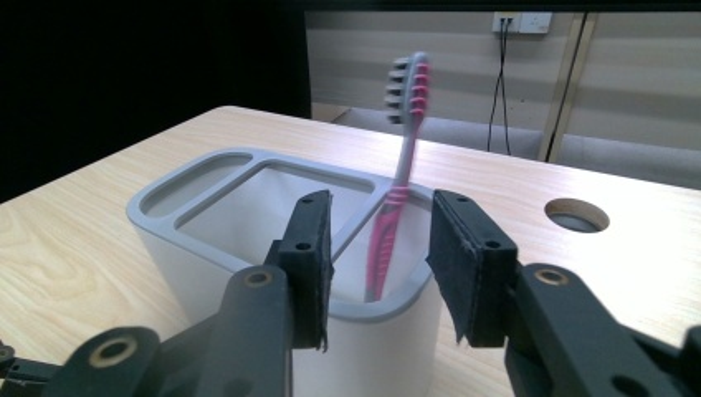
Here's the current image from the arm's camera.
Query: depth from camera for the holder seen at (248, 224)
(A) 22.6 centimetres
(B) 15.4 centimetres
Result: A
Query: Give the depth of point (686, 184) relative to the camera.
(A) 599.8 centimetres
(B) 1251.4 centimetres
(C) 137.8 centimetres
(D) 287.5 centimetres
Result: C
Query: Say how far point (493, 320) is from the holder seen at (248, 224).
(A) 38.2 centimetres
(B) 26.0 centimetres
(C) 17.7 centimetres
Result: C
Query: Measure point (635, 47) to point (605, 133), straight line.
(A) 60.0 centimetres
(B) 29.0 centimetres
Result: B
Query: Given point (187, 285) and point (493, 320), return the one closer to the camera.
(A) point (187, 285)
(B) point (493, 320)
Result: B
